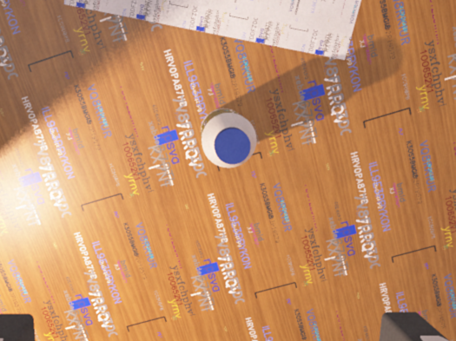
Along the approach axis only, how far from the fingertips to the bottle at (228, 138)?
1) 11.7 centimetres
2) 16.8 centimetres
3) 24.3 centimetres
3
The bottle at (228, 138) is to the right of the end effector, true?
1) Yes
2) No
1
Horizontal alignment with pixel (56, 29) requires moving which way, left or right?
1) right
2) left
2
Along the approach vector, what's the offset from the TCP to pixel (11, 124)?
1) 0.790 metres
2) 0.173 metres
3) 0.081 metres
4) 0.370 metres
4
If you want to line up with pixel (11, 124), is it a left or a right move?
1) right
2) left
2
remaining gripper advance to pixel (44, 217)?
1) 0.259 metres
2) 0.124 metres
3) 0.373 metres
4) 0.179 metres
3
